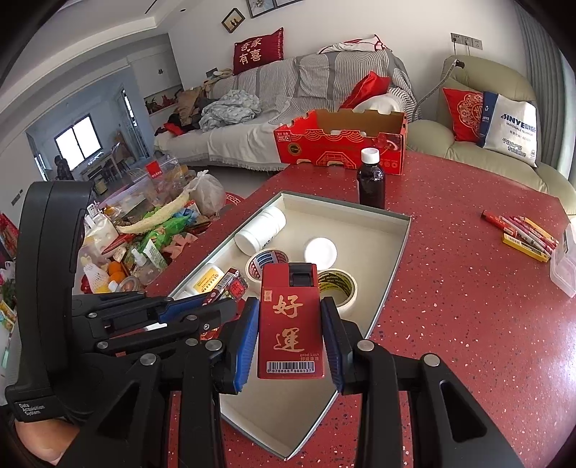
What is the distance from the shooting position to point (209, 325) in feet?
0.459

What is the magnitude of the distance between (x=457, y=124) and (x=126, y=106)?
18.083 feet

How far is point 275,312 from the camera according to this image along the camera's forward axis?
0.375ft

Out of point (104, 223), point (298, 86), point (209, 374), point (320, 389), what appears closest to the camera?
point (209, 374)

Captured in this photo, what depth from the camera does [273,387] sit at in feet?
0.559

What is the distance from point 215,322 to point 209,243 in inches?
8.67

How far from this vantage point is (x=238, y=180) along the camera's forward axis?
1.646 m

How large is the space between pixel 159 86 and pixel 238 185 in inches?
147.00

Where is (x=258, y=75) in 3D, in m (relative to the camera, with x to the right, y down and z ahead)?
(-0.295, -1.600, 1.612)

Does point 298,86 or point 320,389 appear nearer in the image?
point 320,389

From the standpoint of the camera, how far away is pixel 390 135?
1.135ft

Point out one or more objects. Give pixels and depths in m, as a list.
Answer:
- red card box (289, 324): 0.110 m

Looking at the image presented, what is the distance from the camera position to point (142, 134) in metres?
3.431

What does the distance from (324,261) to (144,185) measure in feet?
2.455

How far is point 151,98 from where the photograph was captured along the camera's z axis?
2.984m

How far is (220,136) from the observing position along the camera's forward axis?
1.548 meters

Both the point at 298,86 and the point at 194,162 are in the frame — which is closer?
the point at 298,86

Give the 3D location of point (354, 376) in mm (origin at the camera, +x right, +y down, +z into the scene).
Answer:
(22, 45, 66)
